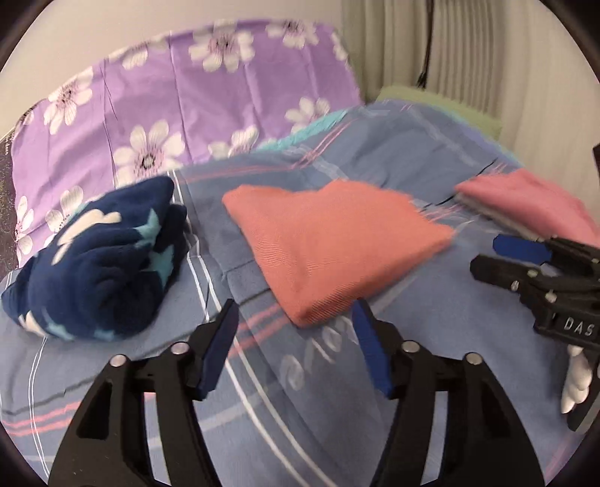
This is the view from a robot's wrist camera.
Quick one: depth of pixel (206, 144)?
About 60.1 cm from the camera.
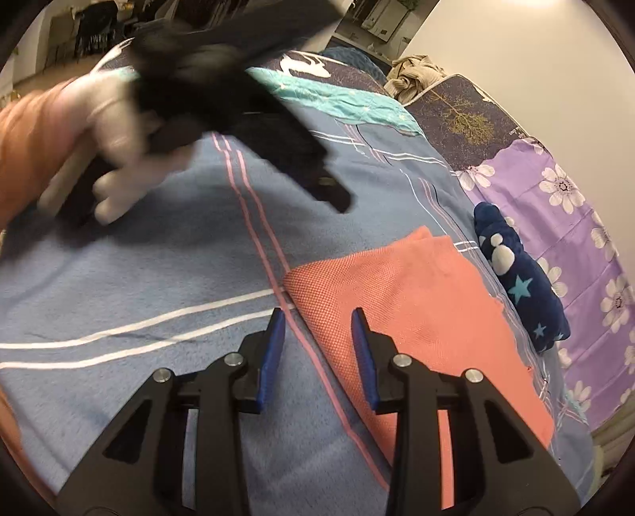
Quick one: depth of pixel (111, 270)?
About 10.9 cm from the camera.
